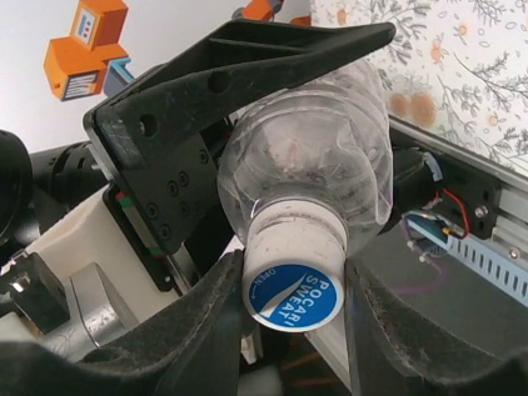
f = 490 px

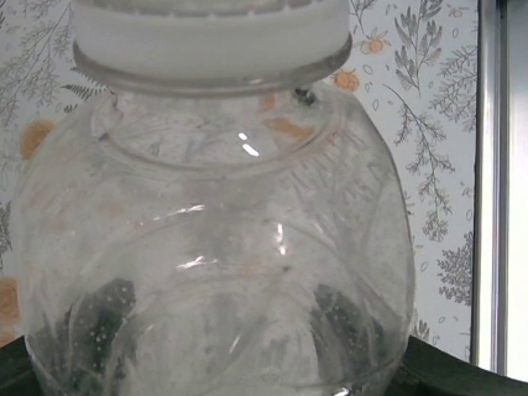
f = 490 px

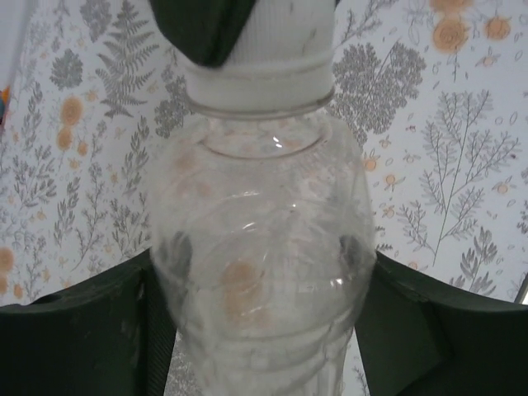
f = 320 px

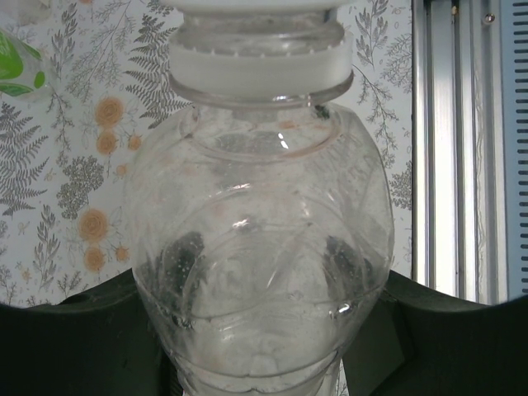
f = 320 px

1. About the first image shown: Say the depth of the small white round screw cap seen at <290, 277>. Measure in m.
Its depth is about 0.13m.
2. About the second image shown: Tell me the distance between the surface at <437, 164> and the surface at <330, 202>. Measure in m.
Best guess: 0.09m.
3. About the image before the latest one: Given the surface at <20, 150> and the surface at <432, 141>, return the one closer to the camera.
That would be the surface at <432, 141>.
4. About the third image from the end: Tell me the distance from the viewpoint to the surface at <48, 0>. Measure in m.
It's 0.47m away.
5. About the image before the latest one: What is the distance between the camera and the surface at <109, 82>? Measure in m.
The camera is 0.44m from the surface at <109, 82>.
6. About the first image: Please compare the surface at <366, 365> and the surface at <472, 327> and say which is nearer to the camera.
Looks like the surface at <366, 365>.
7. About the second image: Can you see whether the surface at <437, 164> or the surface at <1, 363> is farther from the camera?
The surface at <437, 164> is deeper.
